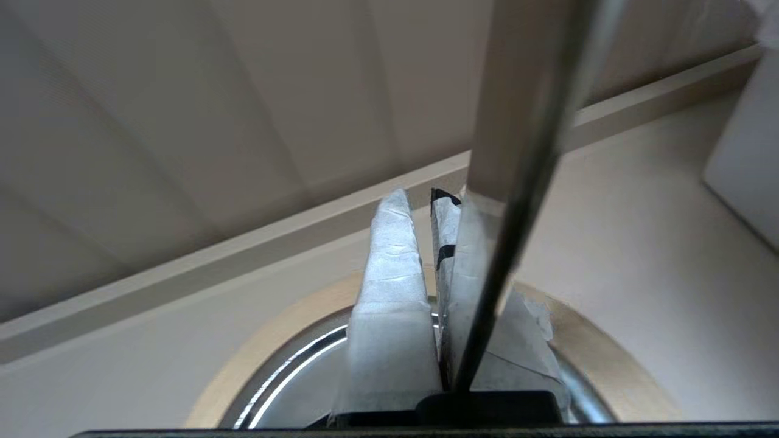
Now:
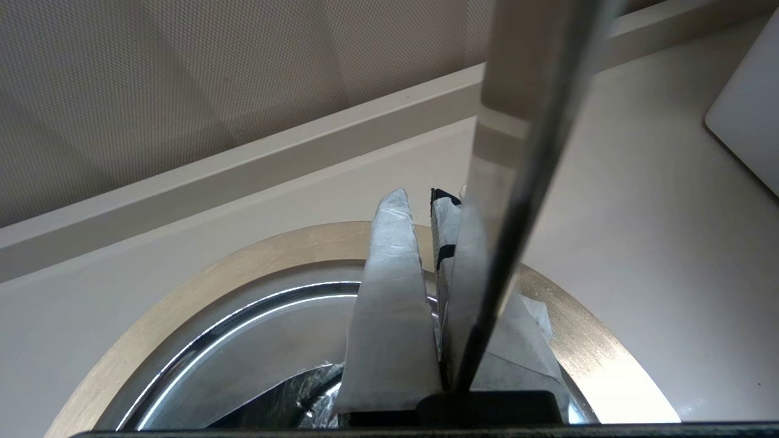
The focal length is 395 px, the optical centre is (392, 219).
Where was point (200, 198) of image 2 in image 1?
[291, 246]
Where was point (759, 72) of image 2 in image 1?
[732, 139]
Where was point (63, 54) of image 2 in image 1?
[207, 146]
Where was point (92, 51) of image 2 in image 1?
[226, 143]
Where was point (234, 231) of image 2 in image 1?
[316, 272]
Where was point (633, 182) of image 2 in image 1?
[641, 227]
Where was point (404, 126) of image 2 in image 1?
[448, 186]
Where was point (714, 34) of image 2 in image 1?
[703, 103]
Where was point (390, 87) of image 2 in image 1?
[436, 156]
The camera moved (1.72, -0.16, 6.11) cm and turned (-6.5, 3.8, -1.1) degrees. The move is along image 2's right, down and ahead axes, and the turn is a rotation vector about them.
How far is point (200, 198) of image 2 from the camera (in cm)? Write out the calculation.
In image 1: (291, 246)
Lens distortion: small
Corrected for the turn = (291, 246) rotated by (6.5, -3.8, 1.1) degrees = (263, 199)
Disparity in x = 263 - 200 = 63 px
Pixels from centre = 263 - 392 = -129 px
Depth = (focal length * move right - pixels from centre * move ahead) / disparity = (395 * 1.72 - (-129) * 6.11) / 63 = (679.4 - (-788.19)) / 63 = 1467.59 / 63 = 23.3 cm
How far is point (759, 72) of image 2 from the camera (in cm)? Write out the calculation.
In image 1: (732, 139)
Lens distortion: small
Corrected for the turn = (732, 139) rotated by (6.5, -3.8, 1.1) degrees = (699, 103)
Disparity in x = 699 - 759 = -60 px
Pixels from centre = 699 - 392 = 307 px
Depth = (focal length * move right - pixels from centre * move ahead) / disparity = (395 * 1.72 - 307 * 6.11) / (-60) = (679.4 - 1875.77) / (-60) = -1196.37 / (-60) = 19.9 cm
